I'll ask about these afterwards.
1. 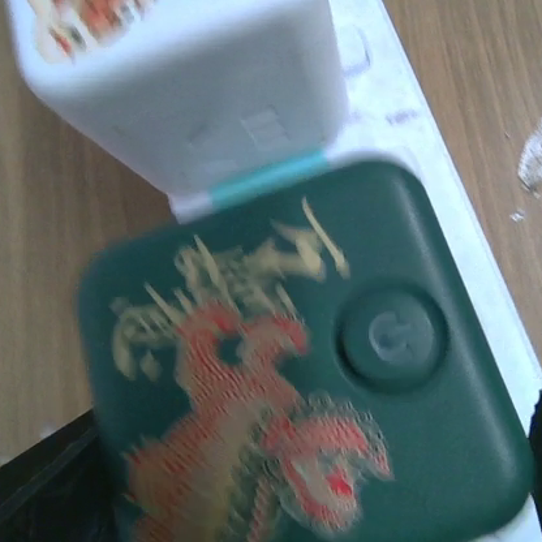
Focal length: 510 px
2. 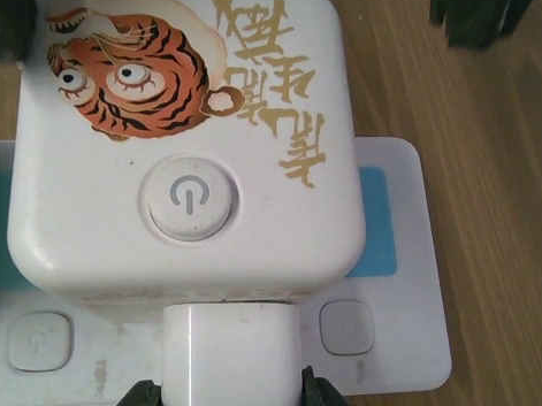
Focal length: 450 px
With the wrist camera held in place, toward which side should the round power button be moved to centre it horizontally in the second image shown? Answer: right
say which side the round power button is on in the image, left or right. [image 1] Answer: right
